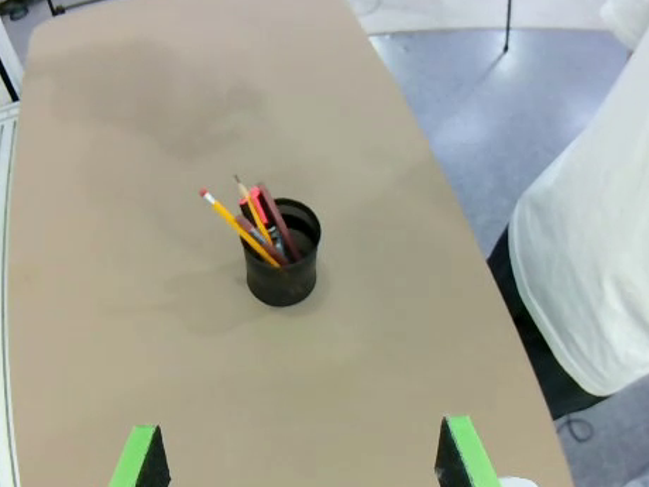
### I'd like the distance from the camera to the pen holder located at column 282, row 254.
549 millimeters

### How far back from pixel column 308, row 367 is pixel column 426, row 0 along the optical axis?
2018 millimeters

### Now determine: the pens located at column 253, row 223 or pixel column 646, row 393, which is farther from the camera?
pixel column 646, row 393

### I need the actual distance from pixel column 123, row 189 to the pen holder located at column 282, row 254, not the on-screen one.
264 millimeters

### So how far is pixel column 524, row 76 from the pens located at column 253, row 223?
2197 millimeters

### From where this photo was taken, how far away is pixel column 123, row 189?
655 millimeters

### Please tell me the depth of pixel column 226, row 428 as seen from the camera.
506 millimeters

